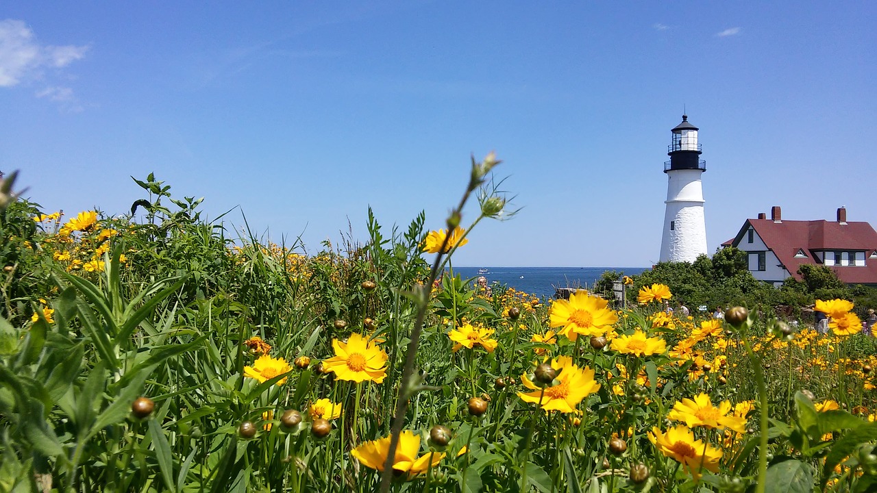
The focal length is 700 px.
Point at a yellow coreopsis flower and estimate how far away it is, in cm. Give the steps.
Position in the image: (401, 457)
Endpoints: (350, 451), (442, 458)
Size in pixels = √((442 - 350)² + (458 - 451)²) = 92 px
Real size ≈ 5.9 cm
Depth = focal length · real size / size in pixels = 700 · 5.9 / 92 = 44.9 cm
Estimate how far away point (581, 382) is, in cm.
45.9
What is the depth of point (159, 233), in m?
0.541
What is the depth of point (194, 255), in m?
0.528
